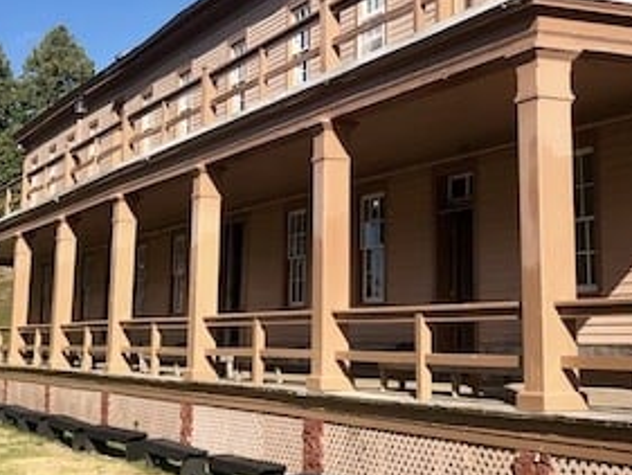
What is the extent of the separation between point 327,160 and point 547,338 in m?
4.66

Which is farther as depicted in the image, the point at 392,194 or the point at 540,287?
the point at 392,194

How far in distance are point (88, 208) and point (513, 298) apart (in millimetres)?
10065

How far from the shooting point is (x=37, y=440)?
67.2 feet

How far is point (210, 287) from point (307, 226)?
5.08 metres

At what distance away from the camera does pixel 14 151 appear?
215 feet

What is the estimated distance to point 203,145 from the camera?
17.3 metres

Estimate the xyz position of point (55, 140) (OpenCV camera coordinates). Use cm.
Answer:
(-808, -299, 3739)

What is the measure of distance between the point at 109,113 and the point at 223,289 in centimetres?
881

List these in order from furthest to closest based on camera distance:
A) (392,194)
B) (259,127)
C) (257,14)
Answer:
(257,14) → (392,194) → (259,127)

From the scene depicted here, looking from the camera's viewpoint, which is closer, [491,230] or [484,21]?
[484,21]

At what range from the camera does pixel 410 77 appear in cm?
1199

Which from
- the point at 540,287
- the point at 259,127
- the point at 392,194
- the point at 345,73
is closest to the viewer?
the point at 540,287

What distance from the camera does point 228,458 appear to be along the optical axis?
44.2ft

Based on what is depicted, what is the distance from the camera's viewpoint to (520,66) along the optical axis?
10.1 metres

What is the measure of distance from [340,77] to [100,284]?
22285 mm

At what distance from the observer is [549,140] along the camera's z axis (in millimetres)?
9880

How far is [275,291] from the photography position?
23.3 m

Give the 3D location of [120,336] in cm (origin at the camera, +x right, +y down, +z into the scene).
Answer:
(-325, 162, 2041)

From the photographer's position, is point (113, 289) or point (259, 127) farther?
point (113, 289)

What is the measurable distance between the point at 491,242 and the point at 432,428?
17.8ft

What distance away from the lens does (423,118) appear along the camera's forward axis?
14.4 m

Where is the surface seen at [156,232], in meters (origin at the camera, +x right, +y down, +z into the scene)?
(-3.87, -0.13, 29.58)
